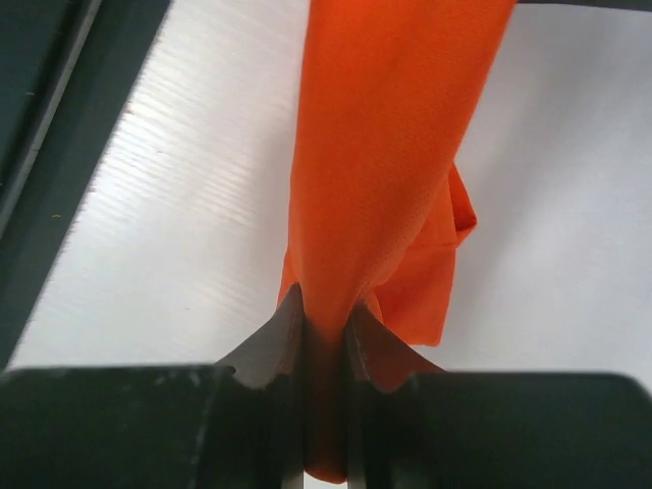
> How far off is the surface at <532, 42> from whoever took this picture in centimetres? Round it. Tell me briefly.
Roughly 20 cm from the viewpoint.
> Tell me how far into the scene the surface at <97, 354> sits, measured from the camera. I need it in centimetres. Round it. Tell me briefly.
I'd say 22 cm.
> What's the distance from my viewpoint to the surface at <333, 118> in centimetres? Round it. Tell me briefly.
It's about 12 cm away.
> Hey, which is nearer the camera, the surface at <199, 310> or the surface at <614, 402>? Tell me briefly.
The surface at <614, 402> is closer to the camera.
> What is the distance between the camera and the surface at <625, 289> in centimetres? Round it. Tell me briefly.
It's about 24 cm away.
> Q: distance between the surface at <532, 42> and the surface at <199, 310> in centimetres? Round it. Tell me briefly.
Around 23 cm, point to point.
> What's the distance from my viewpoint to the surface at <571, 251> in centimetres? Round it. Tell me briefly.
I'd estimate 23 cm.
> How far is it from the surface at <614, 402> over to the surface at <97, 354> in centimetres? Round it. Tell me briefly.
About 25 cm, straight-line.
